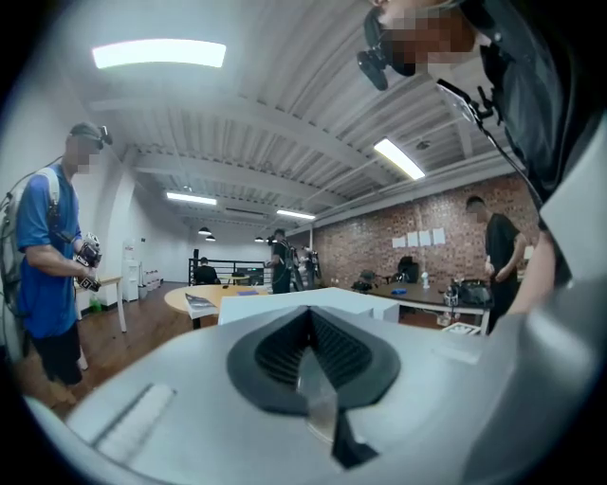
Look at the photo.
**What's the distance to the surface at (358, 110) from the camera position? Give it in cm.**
140.5 cm

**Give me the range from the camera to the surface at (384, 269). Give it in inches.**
118.4 in

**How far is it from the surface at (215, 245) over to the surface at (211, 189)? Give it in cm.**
205.5 cm

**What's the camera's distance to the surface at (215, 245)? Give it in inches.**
182.3 in

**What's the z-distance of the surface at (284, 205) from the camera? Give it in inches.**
190.2 in

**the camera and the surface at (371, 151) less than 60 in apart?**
nope

